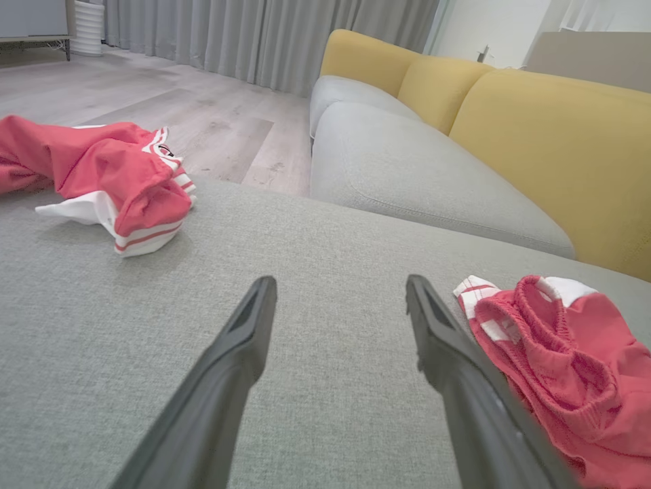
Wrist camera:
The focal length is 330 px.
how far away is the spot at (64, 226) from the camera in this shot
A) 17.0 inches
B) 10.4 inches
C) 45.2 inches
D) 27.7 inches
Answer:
B)
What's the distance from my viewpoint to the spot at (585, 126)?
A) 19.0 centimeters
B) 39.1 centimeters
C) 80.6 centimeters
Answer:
C)
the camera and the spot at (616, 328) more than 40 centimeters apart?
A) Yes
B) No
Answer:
B)
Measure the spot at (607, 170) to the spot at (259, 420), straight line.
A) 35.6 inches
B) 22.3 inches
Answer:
A)
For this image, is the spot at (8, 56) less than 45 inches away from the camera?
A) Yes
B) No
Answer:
B)
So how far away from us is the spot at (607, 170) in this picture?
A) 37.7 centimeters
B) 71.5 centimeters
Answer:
B)
